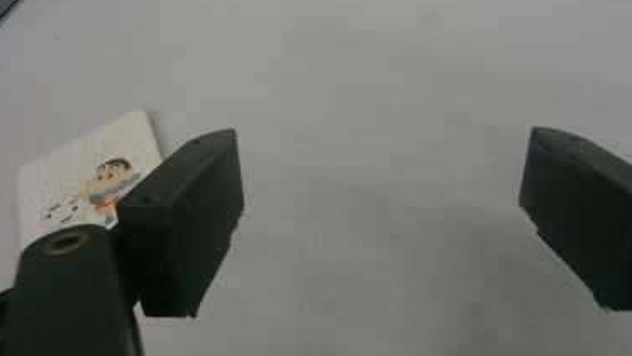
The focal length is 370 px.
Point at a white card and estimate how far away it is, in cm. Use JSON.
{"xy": [87, 180], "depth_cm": 14.1}
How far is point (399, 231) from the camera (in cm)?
12.3
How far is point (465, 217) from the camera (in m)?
0.123
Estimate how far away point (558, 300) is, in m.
0.107
